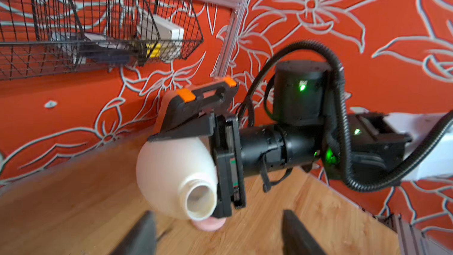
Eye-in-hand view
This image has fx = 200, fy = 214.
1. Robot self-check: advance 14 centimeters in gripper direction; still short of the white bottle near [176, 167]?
No.
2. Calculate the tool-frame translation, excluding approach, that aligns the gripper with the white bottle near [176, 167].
Left by 3.4 centimeters / down by 2.7 centimeters.
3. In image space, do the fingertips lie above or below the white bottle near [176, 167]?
Below.
